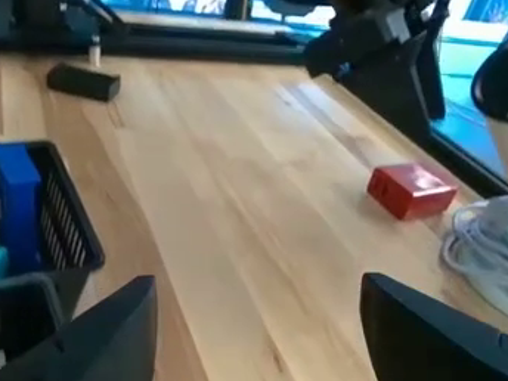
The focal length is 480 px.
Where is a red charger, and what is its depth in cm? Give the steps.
Pixel: (409, 189)
Opposite edges: (374, 170), (442, 212)
Span in the image = sqrt((442 - 374)^2 + (212 - 170)^2) = 80 px
Real span ≈ 6.5 cm
Distance = focal length * real span / span in the image = 480 * 6.5 / 80 = 39.0 cm
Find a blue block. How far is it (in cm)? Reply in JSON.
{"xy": [15, 172], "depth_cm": 23.2}
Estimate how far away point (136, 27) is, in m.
0.588
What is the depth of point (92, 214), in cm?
31.5
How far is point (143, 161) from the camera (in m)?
0.381
